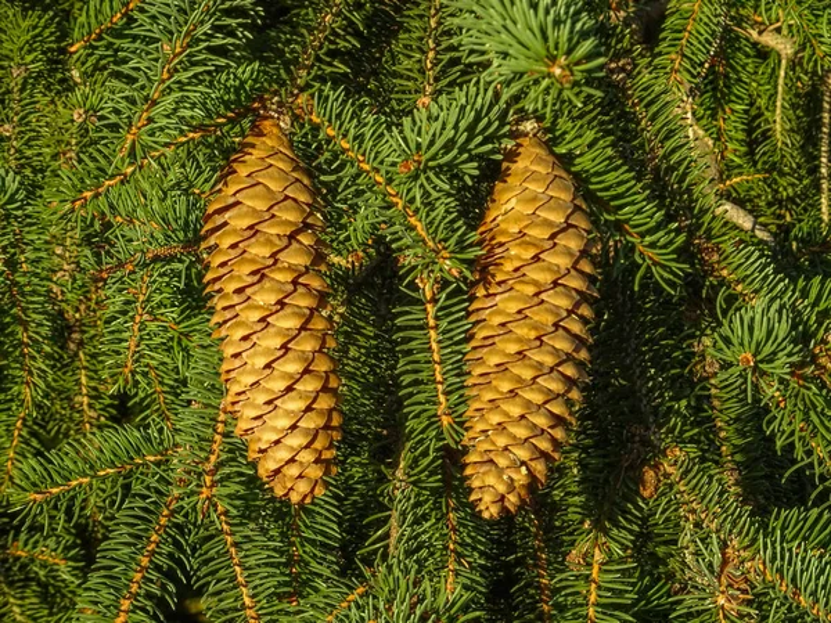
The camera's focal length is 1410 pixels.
the spruce branch at 155,157 distance from lens: 42.3 cm
the spot at 349,262-the elongated pine cone at 274,314 closer to camera: The elongated pine cone at 274,314
lens-to-spot at 614,381 distance: 49.3 cm
